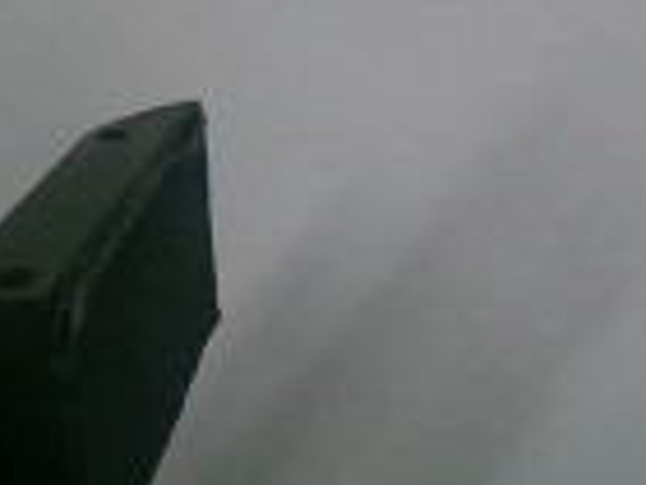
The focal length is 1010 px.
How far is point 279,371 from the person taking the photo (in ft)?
0.436

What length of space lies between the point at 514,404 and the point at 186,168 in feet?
0.203

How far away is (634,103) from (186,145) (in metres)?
0.081

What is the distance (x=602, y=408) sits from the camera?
134 mm

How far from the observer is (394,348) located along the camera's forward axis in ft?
0.442

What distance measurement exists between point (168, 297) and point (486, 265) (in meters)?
0.062

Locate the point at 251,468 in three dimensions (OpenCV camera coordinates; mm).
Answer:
(-8, 28, 129)

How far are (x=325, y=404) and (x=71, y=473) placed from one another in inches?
2.45

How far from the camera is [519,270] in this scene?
0.139 meters

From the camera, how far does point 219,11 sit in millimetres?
147

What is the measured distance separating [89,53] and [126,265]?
0.073 m

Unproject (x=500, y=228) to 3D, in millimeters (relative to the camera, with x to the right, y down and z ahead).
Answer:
(25, -2, 140)

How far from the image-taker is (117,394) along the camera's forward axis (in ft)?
0.256

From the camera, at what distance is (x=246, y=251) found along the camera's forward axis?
0.450 ft

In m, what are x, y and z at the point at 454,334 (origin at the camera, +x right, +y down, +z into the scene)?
(0.018, 0.012, 0.136)

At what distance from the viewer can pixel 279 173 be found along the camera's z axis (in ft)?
0.462

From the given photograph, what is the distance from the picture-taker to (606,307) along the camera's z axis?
0.138m

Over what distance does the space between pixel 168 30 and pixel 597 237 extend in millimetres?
69
